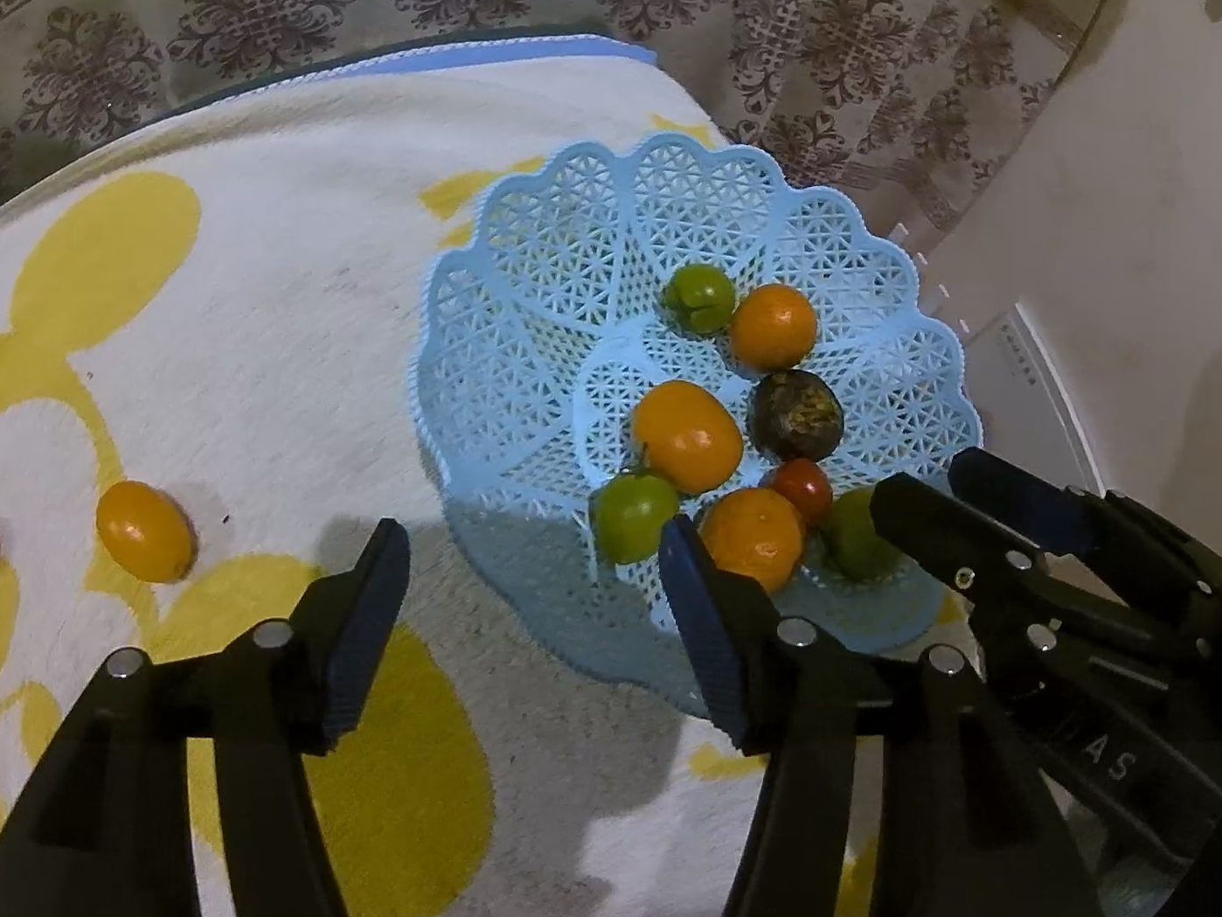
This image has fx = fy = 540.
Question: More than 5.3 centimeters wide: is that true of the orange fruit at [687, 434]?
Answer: No

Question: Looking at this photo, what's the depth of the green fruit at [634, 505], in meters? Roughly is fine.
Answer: 0.17 meters

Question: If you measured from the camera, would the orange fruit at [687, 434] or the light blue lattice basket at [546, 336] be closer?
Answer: The orange fruit

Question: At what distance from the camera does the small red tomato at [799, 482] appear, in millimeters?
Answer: 178 millimeters

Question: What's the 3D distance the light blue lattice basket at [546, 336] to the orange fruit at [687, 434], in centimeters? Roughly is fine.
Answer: 7 centimeters

